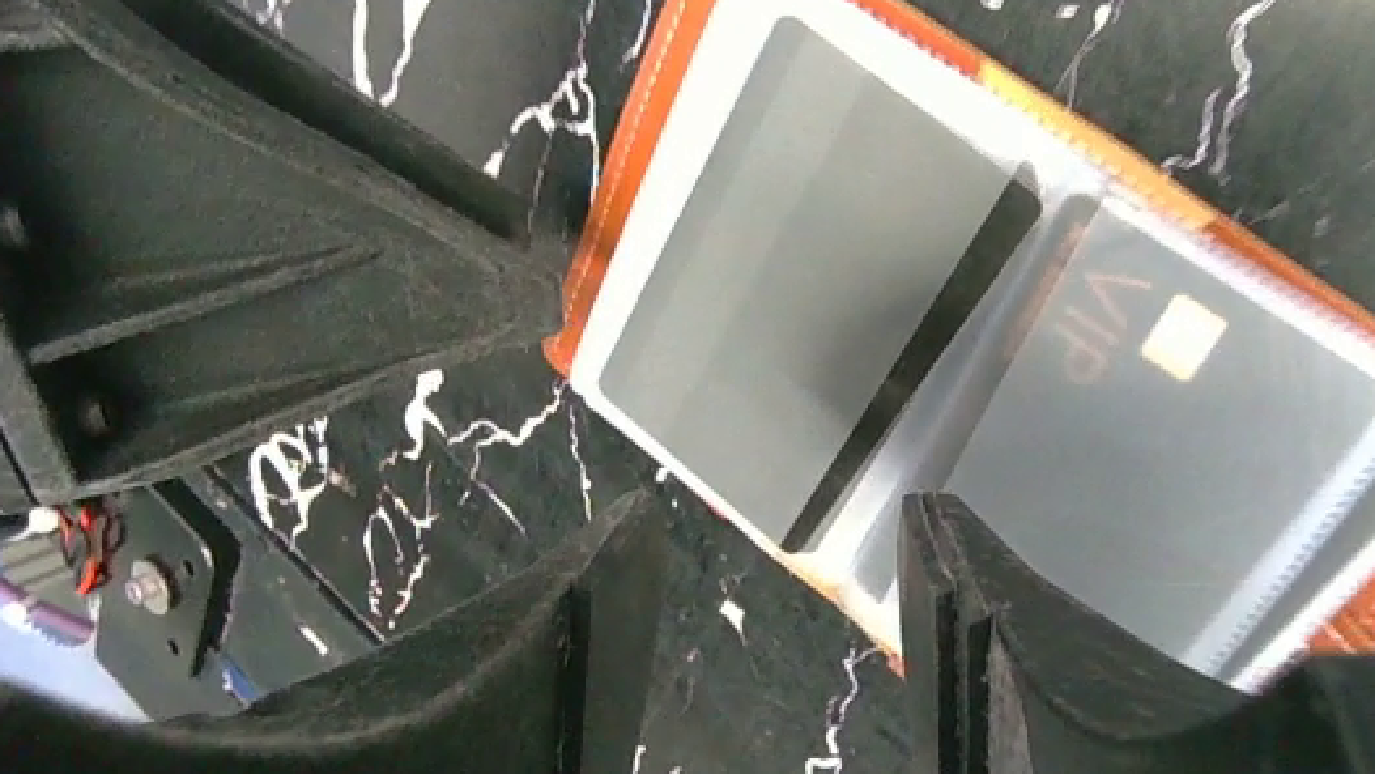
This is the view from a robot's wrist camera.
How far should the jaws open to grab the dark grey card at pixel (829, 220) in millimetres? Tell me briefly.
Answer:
In reality, the dark grey card at pixel (829, 220) is 52 millimetres wide.
